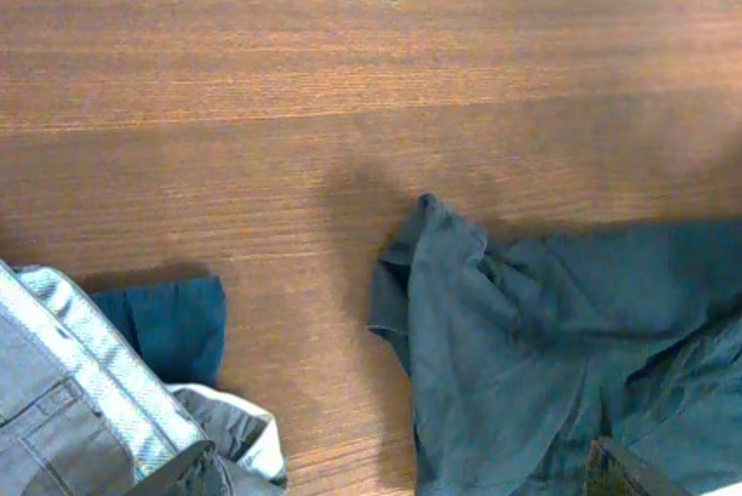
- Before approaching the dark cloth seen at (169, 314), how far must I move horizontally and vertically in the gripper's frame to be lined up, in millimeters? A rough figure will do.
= left by 156, down by 116
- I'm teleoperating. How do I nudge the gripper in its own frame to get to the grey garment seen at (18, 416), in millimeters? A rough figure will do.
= left by 198, down by 121, forward by 151
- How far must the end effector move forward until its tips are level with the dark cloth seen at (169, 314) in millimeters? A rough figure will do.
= 246
